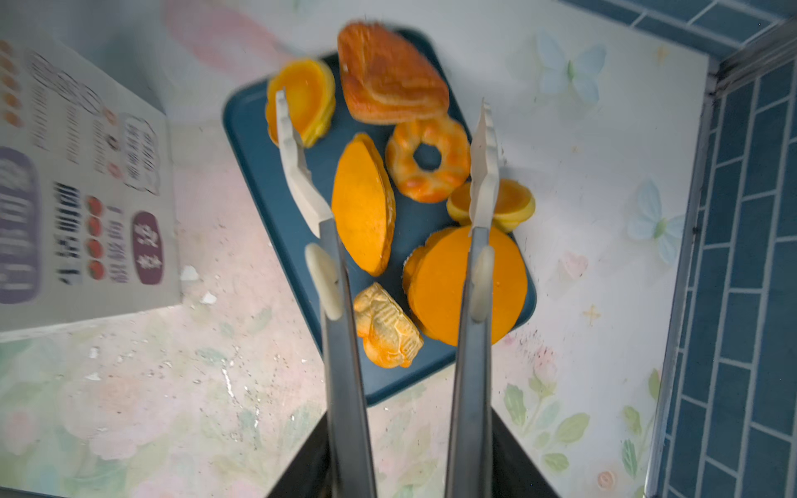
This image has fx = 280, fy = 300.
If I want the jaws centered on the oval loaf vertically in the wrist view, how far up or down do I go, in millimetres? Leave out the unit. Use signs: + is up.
6

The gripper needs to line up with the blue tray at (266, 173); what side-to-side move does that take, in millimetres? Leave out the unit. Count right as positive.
-162

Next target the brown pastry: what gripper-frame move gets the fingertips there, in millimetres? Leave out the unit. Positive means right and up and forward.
-13, 116, 285

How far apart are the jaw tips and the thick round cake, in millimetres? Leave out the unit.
171

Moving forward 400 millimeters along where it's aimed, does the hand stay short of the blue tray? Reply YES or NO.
NO.

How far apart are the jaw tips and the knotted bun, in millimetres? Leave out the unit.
169

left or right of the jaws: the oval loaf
left

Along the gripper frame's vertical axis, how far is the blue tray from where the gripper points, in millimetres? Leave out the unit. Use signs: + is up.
24

